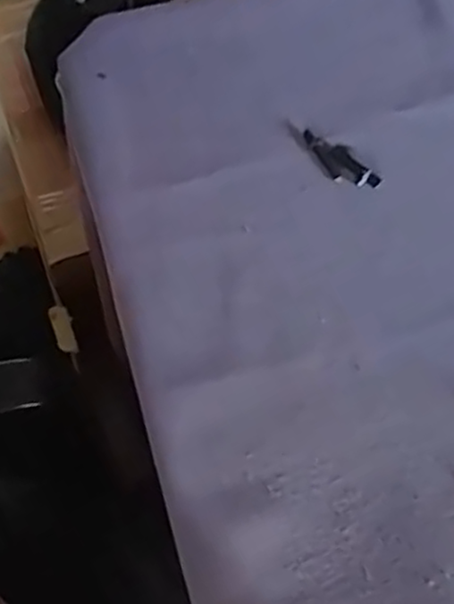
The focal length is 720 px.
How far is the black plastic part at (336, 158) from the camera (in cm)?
39.7
